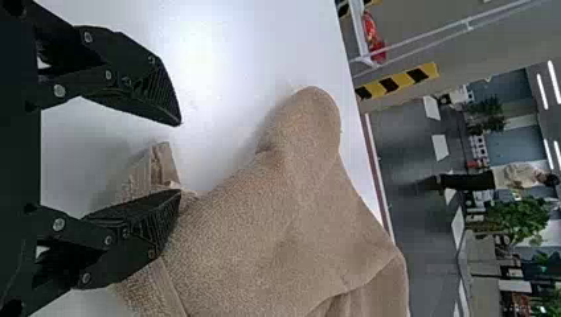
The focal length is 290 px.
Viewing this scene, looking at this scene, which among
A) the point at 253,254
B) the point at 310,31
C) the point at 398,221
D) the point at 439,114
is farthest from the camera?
the point at 439,114

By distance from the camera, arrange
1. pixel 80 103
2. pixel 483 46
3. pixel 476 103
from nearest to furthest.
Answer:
pixel 80 103
pixel 483 46
pixel 476 103

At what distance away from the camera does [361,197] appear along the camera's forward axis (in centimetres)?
48.9

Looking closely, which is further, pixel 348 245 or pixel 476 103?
pixel 476 103

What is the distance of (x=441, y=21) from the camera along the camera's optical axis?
5.738 ft

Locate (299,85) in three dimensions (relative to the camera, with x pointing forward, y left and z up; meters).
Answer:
(0.400, -0.027, 0.101)

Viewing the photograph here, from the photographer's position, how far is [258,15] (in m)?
0.356

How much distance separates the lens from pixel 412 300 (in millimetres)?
3158

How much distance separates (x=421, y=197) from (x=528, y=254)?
510.4 cm

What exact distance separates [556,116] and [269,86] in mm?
11935

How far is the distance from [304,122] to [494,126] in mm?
12227

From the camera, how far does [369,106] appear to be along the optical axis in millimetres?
2501

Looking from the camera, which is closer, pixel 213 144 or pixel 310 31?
pixel 213 144

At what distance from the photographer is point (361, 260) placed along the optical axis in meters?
0.371

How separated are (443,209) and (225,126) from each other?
611.5 centimetres

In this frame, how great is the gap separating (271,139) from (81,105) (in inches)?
6.56

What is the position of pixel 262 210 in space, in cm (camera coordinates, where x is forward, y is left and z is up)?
(25.2, 1.6, -4.7)

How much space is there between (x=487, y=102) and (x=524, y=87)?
1070 mm

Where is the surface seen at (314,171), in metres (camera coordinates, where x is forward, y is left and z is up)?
(0.327, -0.038, -0.016)

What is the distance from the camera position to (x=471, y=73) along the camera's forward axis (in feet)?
6.378

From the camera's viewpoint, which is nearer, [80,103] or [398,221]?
[80,103]

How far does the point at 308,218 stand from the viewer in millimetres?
332

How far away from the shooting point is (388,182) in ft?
10.582
